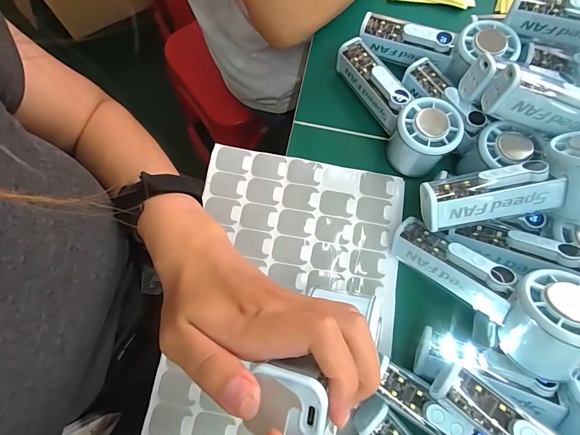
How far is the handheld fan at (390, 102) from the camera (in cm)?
33.1
